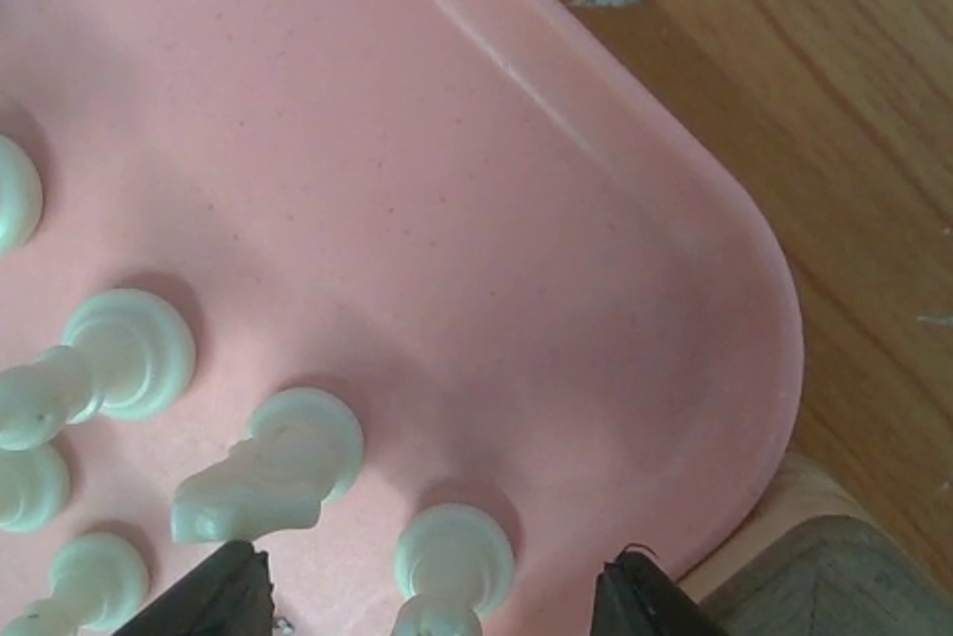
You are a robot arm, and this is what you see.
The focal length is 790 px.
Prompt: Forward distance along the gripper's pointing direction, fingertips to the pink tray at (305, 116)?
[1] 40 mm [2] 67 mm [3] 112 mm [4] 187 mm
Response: 1

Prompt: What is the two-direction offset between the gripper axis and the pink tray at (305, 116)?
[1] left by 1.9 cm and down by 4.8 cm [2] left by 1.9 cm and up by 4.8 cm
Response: 2

